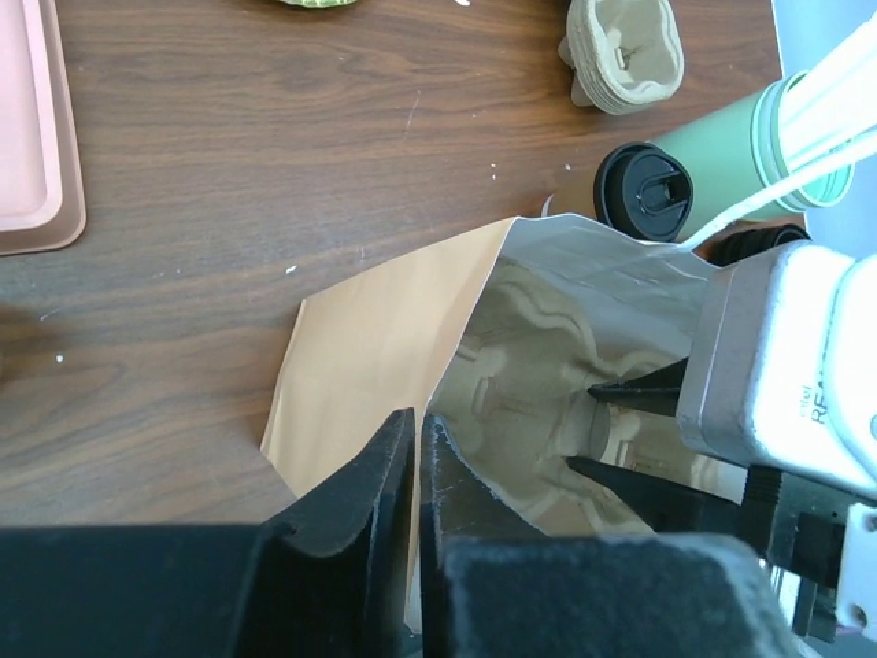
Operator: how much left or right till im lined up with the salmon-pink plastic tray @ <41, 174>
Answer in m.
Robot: 0.217 meters to the left.
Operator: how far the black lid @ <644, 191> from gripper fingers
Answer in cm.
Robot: About 32.8 centimeters.
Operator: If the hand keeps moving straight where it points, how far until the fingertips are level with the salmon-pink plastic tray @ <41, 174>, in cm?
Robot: About 18.4 centimeters.
